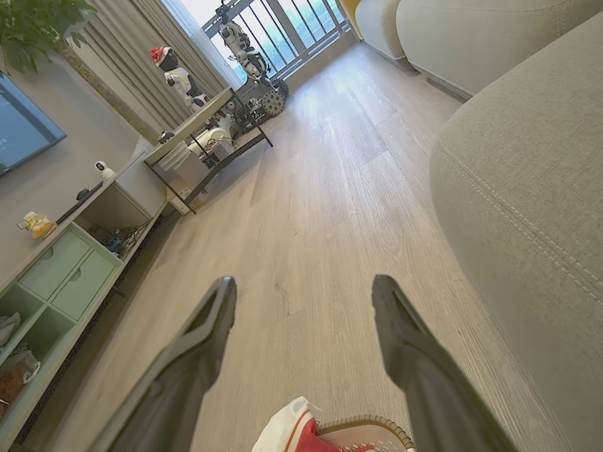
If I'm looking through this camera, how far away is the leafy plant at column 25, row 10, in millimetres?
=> 2580 mm
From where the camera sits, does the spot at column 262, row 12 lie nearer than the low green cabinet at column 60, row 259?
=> No
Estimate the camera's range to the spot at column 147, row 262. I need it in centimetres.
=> 214.4 cm
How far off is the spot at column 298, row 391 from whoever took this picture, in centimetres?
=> 72.6 cm
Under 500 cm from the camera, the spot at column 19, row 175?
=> Yes
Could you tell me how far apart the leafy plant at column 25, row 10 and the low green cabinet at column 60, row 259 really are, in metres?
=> 2.350 m
